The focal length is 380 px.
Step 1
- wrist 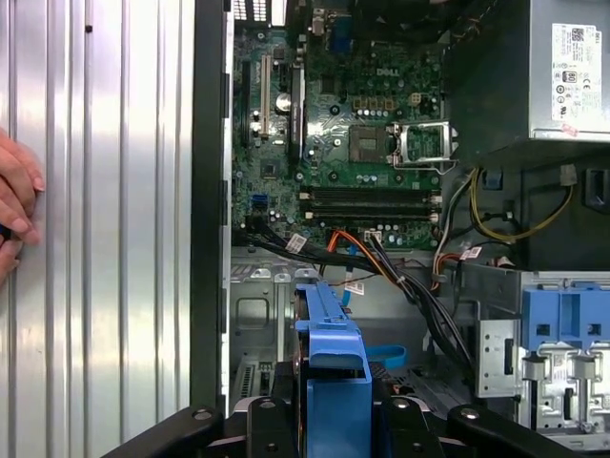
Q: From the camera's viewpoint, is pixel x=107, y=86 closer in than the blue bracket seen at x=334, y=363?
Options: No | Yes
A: No
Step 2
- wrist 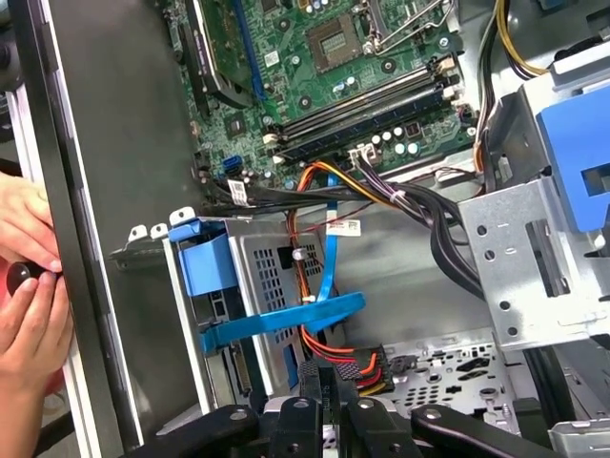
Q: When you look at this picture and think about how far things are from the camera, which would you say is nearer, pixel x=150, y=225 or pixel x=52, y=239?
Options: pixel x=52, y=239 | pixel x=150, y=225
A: pixel x=150, y=225
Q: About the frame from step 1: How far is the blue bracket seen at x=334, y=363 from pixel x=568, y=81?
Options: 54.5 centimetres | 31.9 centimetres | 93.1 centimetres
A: 31.9 centimetres
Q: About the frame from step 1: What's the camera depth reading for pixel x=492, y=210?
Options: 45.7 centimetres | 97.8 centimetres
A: 45.7 centimetres
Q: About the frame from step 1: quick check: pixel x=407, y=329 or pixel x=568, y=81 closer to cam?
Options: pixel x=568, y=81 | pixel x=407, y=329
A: pixel x=568, y=81
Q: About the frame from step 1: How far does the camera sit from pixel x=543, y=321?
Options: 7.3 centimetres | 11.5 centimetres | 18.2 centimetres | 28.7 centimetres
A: 28.7 centimetres
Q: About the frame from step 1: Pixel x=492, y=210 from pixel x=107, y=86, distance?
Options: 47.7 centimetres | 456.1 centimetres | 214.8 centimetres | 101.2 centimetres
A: 47.7 centimetres
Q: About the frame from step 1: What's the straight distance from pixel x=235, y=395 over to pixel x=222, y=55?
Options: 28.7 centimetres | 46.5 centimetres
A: 28.7 centimetres
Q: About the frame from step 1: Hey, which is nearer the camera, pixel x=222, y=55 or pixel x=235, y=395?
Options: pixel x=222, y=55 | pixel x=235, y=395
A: pixel x=222, y=55
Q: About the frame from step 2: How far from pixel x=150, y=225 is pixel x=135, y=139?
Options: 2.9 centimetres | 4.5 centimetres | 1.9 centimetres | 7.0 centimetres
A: 7.0 centimetres
